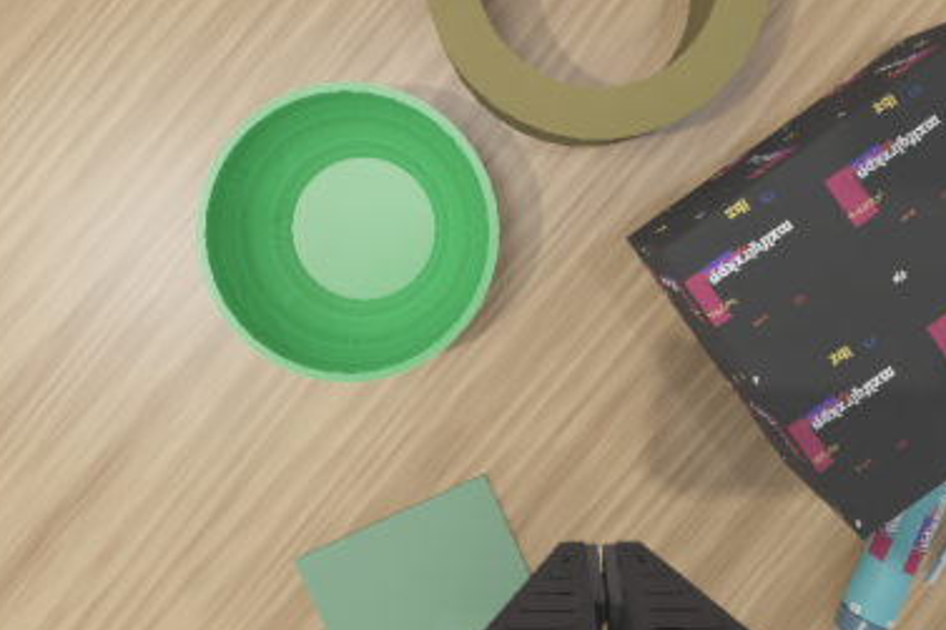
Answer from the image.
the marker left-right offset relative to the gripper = right 11.5 cm
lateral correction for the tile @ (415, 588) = left 5.3 cm
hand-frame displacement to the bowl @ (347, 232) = left 7.5 cm, up 0.2 cm and forward 16.3 cm
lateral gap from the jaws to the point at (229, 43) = left 11.7 cm
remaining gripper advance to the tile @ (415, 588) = 12.2 cm
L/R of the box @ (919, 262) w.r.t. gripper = right
